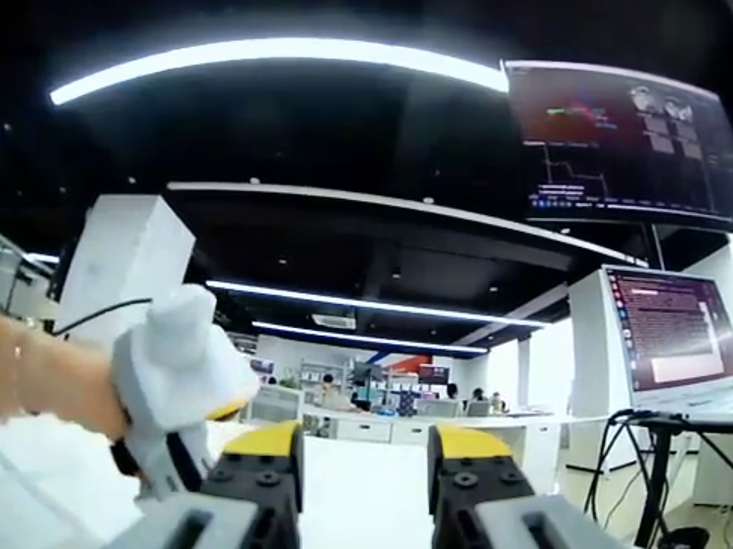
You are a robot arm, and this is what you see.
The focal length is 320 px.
Input: Along the viewing direction, how far away is the spot at x=465, y=232 (m)?
Output: 3.19
Input: When you look at this picture and think about how far things are from the camera, which would you say is nearer, the spot at x=342, y=121 or the spot at x=339, y=77?
Output: spot at x=339, y=77
Input: what is distance of the spot at x=419, y=390 to the camera
Measure in m.
Output: 4.79
Input: Give me the range from the camera to the spot at x=360, y=130. Measure in m.
Output: 2.44
